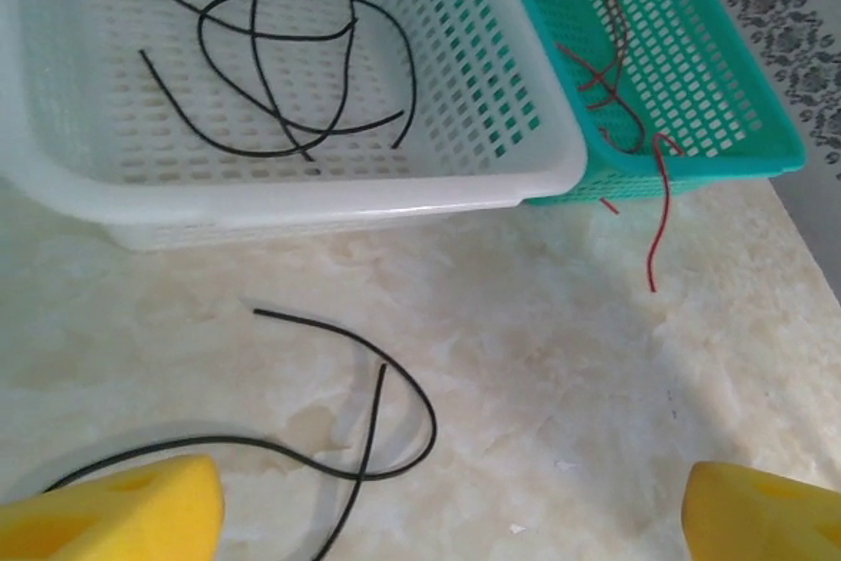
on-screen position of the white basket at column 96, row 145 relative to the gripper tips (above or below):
above
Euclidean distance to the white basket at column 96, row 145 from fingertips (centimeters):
27
